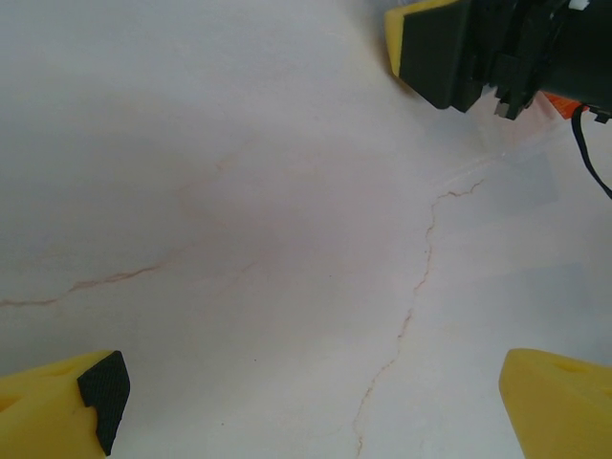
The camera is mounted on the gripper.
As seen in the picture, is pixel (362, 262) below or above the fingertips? Above.
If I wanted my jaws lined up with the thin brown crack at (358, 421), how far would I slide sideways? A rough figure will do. Right: 19 mm.
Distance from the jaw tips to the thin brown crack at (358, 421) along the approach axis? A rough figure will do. 36 mm.
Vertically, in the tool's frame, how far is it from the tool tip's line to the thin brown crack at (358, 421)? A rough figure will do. Down: 67 mm.
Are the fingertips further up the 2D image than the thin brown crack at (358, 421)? Yes.
